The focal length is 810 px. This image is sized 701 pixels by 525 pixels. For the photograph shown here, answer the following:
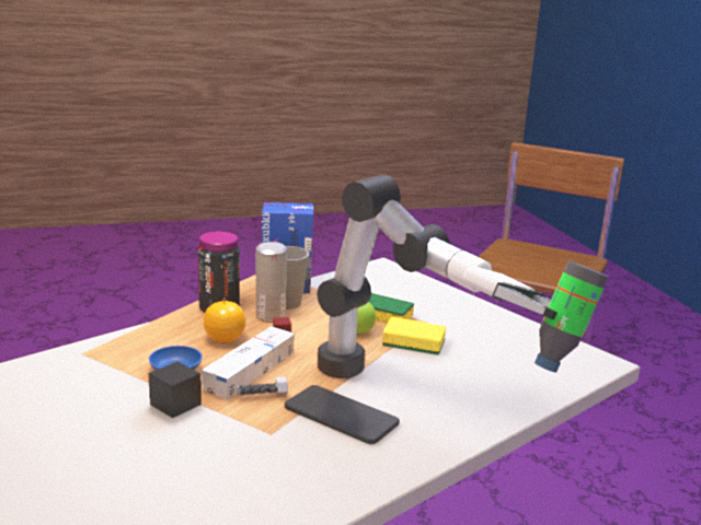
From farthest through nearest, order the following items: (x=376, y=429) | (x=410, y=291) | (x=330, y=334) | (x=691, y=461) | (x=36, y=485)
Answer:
(x=691, y=461)
(x=410, y=291)
(x=330, y=334)
(x=376, y=429)
(x=36, y=485)

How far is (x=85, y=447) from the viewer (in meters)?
1.048

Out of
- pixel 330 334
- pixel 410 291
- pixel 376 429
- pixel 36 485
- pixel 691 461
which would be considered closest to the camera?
pixel 36 485

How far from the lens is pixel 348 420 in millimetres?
1124

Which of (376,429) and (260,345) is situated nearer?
(376,429)

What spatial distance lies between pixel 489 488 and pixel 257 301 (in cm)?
135.7

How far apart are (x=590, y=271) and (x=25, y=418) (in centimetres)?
76.8

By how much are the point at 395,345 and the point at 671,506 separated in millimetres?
1518

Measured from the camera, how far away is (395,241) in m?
1.156

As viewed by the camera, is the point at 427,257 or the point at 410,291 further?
the point at 410,291

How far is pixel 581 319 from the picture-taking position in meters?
0.971

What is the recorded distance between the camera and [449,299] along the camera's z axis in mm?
1564

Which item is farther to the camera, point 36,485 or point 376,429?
point 376,429

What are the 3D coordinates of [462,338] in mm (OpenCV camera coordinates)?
(194, 132, 1405)

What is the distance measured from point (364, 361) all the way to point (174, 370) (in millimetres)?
295

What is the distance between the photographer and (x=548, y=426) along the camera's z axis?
1.187 metres

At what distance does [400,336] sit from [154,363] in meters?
0.397

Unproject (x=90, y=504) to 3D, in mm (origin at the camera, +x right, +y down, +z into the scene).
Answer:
(-302, 282, 943)

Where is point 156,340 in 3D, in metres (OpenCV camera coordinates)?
(-0.321, 0.129, 1.339)

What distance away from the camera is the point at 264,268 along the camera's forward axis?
138.7cm

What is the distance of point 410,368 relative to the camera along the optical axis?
1.295m

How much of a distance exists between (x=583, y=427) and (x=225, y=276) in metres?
1.838

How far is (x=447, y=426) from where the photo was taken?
1.140 m
